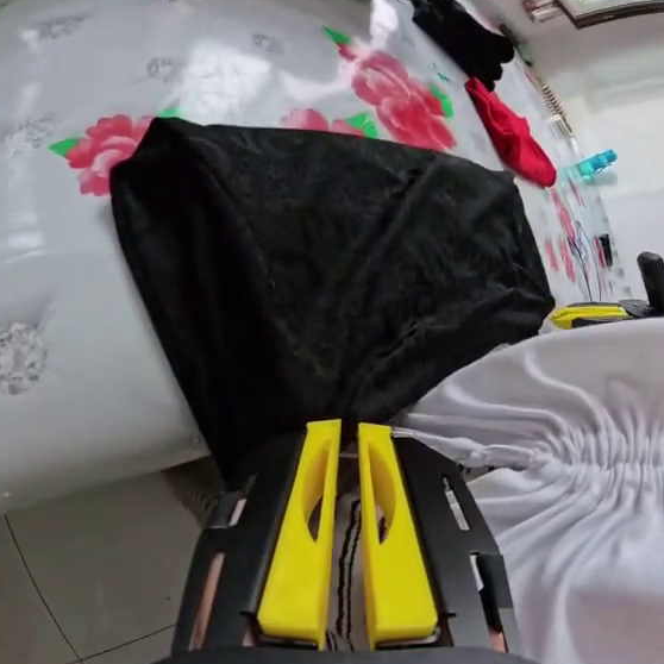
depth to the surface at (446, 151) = 403 mm
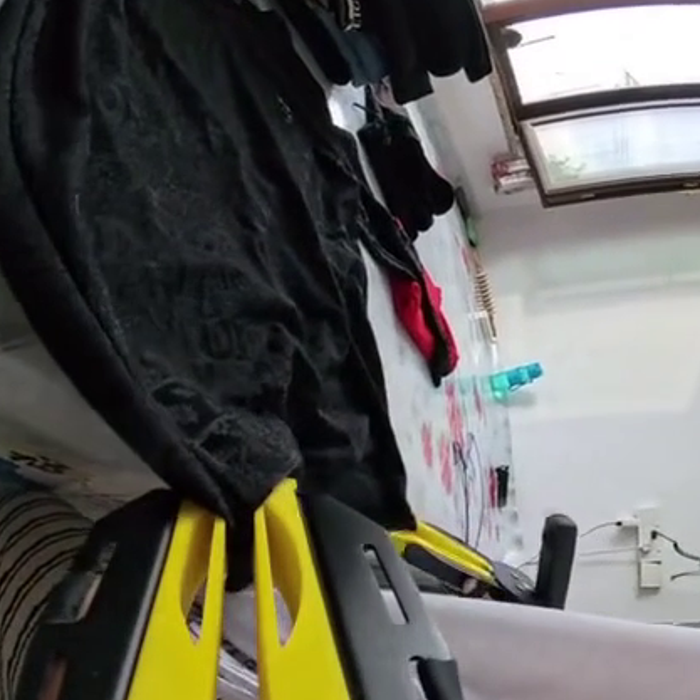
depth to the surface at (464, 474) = 1100 mm
